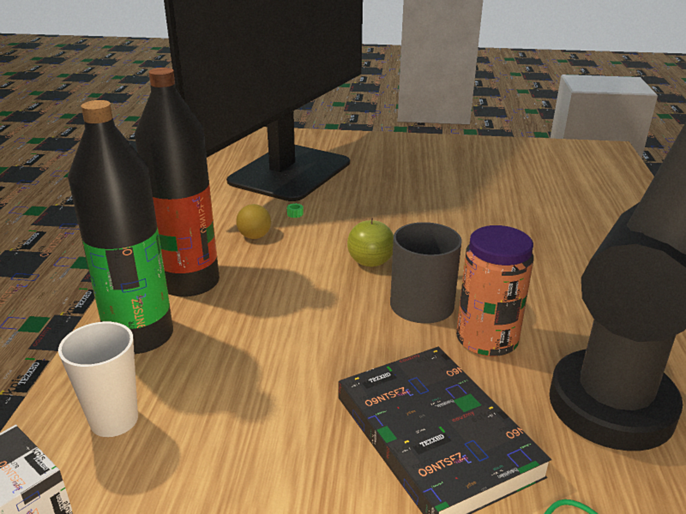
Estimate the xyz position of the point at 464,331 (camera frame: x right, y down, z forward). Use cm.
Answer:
(15.3, 9.4, 85.3)

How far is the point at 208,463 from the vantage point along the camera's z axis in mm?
705

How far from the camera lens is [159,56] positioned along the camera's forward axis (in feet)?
15.576

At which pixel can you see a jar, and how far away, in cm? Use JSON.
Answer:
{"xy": [494, 289], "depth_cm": 79.6}

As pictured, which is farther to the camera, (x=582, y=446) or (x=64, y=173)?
(x=64, y=173)

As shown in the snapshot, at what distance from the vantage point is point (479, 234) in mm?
815

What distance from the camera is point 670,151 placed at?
610mm

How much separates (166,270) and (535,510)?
0.569 metres

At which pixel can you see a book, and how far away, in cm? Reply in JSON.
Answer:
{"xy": [442, 433], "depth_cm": 70.5}

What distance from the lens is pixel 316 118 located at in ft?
12.067

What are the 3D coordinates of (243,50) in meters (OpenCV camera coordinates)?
(-0.161, -0.334, 1.095)

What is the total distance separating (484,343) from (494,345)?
12 mm

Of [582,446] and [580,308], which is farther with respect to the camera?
[580,308]

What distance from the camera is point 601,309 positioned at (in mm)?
666

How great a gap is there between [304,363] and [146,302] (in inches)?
8.21

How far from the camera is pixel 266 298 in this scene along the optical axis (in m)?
0.962

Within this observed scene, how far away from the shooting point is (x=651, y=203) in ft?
2.050

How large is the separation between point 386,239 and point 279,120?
0.390 meters

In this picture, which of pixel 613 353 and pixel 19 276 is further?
pixel 19 276
